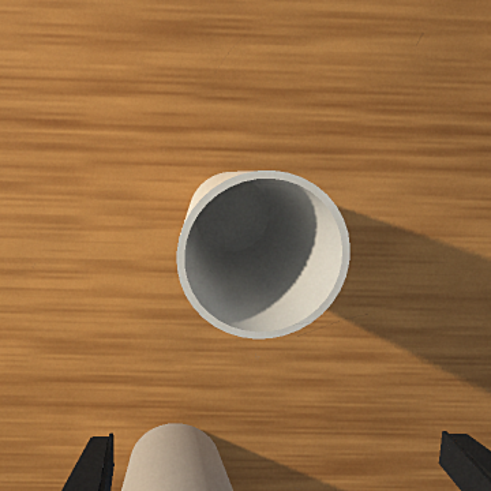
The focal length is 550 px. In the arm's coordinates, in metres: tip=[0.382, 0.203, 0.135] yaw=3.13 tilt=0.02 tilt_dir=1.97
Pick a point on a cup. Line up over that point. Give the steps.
Cup: at (262, 253)
Spot straight below the gripper: (212, 268)
Gap right in the image ≈ 0.028 m
Gap up in the image ≈ 0.003 m
Image right, in the arm's axes = (cos(yaw), sin(yaw)) = (cos(3.13), sin(3.13)) = (-1.000, 0.012)
Image up, in the arm's axes = (-sin(yaw), cos(yaw)) = (-0.012, -1.000)
Move = gap right × image right + gap up × image up = 0.028 × (-1.000, 0.012) + 0.003 × (-0.012, -1.000) = (-0.028, -0.003) m
New position = tip + move = (0.382, 0.203) + (-0.028, -0.003) = (0.354, 0.200) m
Length of the move = √((-0.028)² + (-0.003)²) = 0.028 m
Lined up to begin with (within 0.02 m)? 0.028 ≥ 0.02, so no
